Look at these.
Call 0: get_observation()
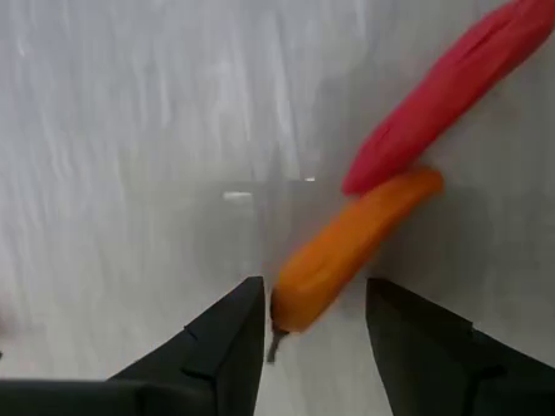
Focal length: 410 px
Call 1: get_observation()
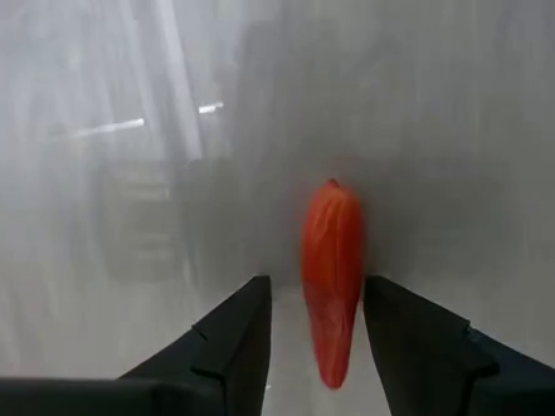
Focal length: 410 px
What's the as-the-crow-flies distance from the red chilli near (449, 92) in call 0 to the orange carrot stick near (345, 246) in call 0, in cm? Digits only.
4
